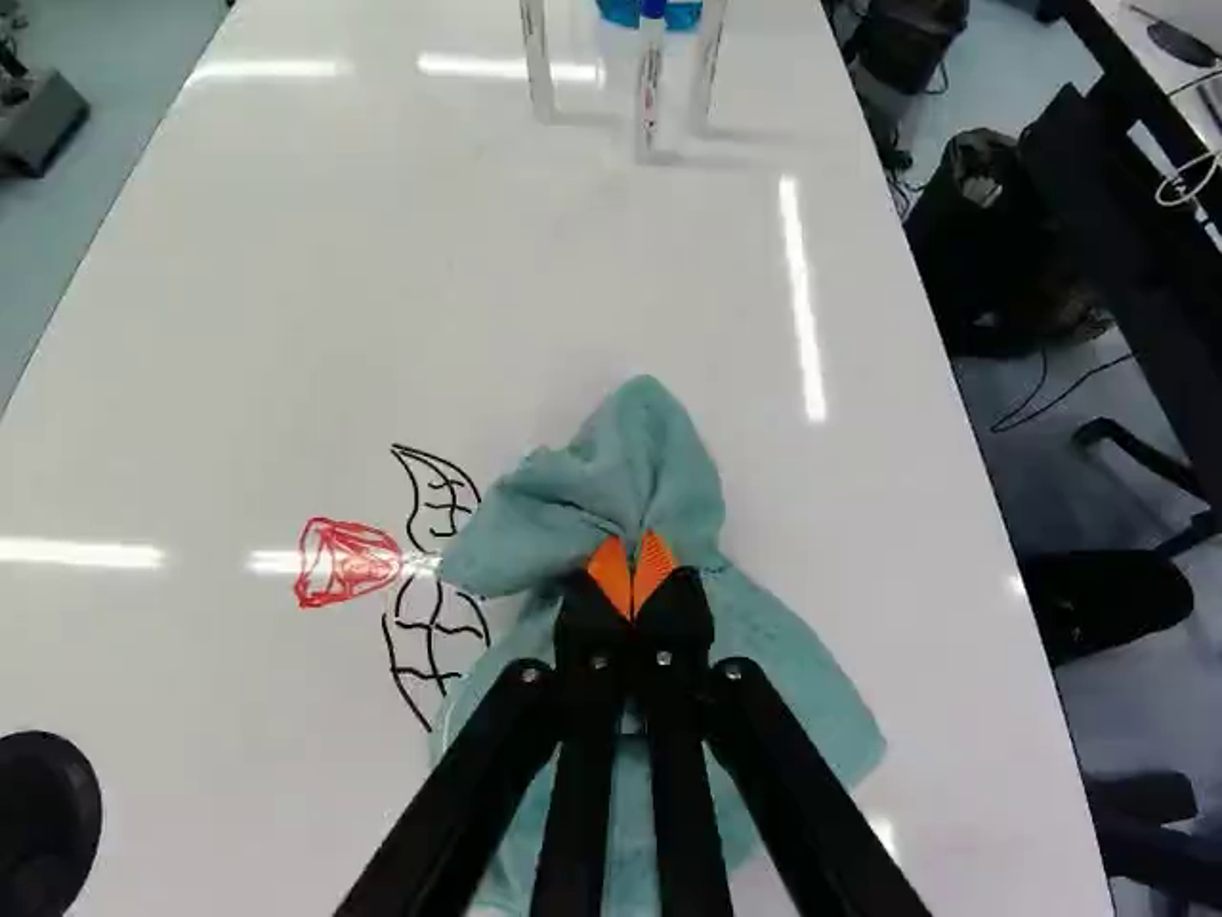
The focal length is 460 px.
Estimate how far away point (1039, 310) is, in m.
1.22
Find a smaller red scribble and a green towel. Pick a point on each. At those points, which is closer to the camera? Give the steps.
Smaller red scribble: pixel (350, 558), depth ≈ 24.0 cm
Green towel: pixel (638, 472), depth ≈ 19.9 cm
Comparison: 19.9 < 24.0
Closer: green towel
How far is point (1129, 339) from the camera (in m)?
0.56
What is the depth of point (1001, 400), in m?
1.22
